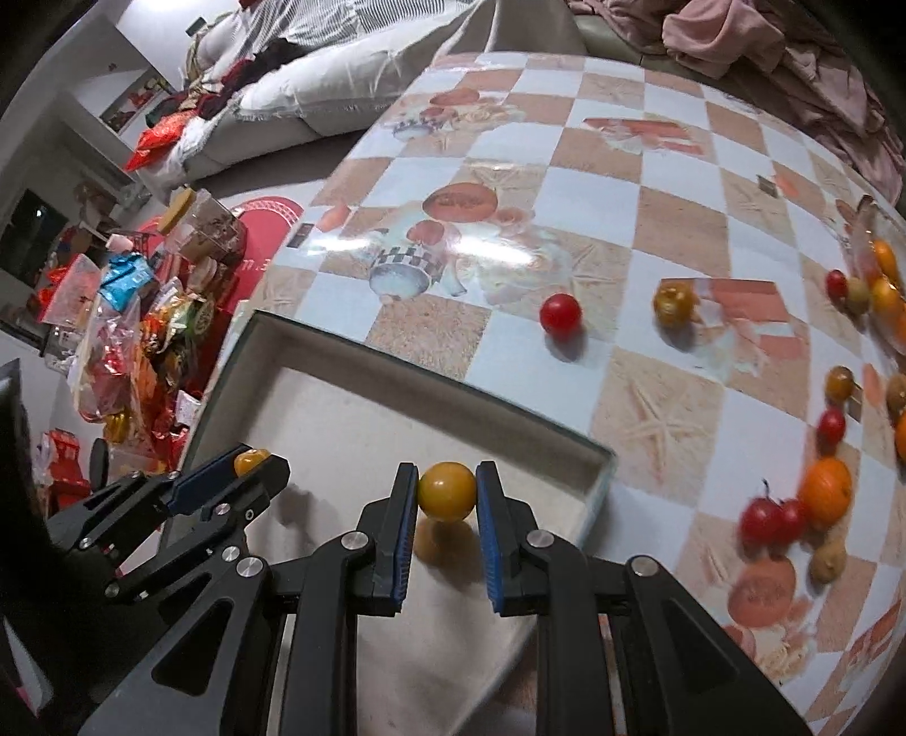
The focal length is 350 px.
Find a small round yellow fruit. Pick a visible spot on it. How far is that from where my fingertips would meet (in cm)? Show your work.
Where the fingertips would meet: at (447, 482), depth: about 12.9 cm
Small round yellow fruit: at (448, 491), depth: about 11.4 cm
Forward = object depth - fingertip depth = 11.4 - 12.9 = -1.5 cm
Right of the fingertips: about 0.0 cm
Down from the fingertips: about -0.1 cm
Total distance = sqrt(forward^2 + right^2 + down^2) = sqrt((-1.5)^2 + 0.0^2 + (-0.1)^2) = 1.5 cm
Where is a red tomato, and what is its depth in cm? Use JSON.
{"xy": [561, 312], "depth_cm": 15.4}
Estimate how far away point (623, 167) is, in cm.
18.8
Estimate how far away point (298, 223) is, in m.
0.259
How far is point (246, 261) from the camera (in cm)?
58.9
